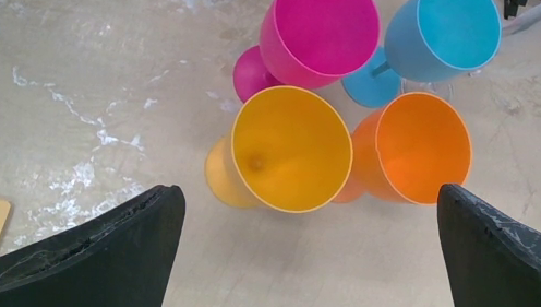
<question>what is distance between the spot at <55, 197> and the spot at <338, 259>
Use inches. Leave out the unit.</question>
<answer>10.5</answer>
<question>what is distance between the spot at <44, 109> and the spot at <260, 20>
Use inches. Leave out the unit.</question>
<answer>8.6</answer>
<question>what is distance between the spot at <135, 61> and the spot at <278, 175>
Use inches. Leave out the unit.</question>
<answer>6.9</answer>
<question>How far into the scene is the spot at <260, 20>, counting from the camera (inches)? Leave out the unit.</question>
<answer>19.3</answer>
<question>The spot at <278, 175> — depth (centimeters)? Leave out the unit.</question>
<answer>40.9</answer>
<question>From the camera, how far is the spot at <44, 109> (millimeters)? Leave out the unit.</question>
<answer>432</answer>
